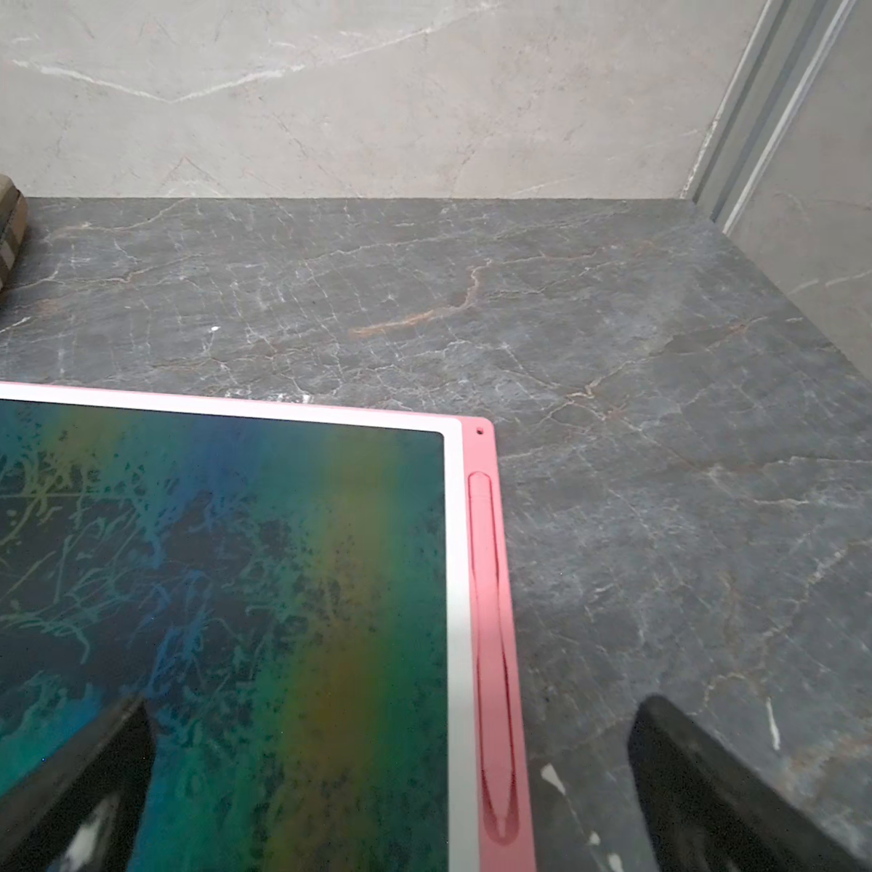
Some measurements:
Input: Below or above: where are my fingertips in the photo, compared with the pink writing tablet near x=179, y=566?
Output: below
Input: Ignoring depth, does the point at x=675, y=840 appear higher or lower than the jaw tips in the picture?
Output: lower
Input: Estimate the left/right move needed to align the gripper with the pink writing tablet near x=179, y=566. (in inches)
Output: 3.4 in left
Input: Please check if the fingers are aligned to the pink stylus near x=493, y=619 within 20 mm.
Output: no
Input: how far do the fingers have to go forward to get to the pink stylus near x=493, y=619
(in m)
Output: 0.070 m
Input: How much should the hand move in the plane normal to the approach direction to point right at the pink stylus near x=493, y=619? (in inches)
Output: 1.2 in right, 1.9 in down
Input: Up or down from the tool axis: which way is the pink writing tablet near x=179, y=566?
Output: down
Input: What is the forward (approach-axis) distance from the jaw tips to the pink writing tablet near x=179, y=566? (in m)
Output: 0.081 m
